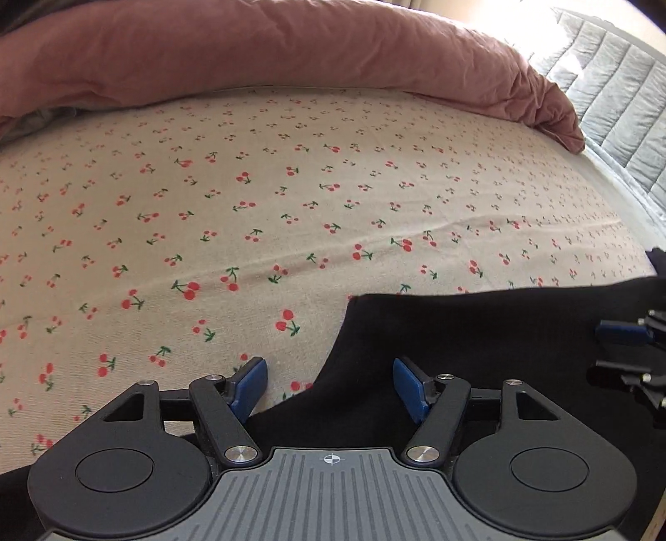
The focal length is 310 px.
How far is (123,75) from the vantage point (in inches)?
10.18

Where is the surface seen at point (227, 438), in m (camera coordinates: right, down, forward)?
(-0.025, 0.036, 0.065)

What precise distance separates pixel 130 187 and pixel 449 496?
0.290 m

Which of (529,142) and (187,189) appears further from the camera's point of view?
(529,142)

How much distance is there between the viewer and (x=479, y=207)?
28.9 cm

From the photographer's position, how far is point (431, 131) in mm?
399

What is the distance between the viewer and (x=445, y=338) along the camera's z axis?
0.542 ft

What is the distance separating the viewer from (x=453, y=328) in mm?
170

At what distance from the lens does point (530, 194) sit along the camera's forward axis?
357 mm

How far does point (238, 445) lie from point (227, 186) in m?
0.223

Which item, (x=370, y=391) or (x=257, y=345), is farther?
(x=257, y=345)

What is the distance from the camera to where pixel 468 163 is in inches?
14.12

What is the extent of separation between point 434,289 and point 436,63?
49.3 centimetres

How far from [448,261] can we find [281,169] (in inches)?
6.51

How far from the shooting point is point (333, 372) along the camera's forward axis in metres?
0.141

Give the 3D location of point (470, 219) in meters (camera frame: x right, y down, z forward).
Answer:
(0.131, -0.065, 0.273)

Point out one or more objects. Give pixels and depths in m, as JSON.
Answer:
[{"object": "cherry-print bedsheet", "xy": [250, 208], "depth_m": 0.226}]

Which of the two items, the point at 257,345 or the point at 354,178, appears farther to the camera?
the point at 354,178
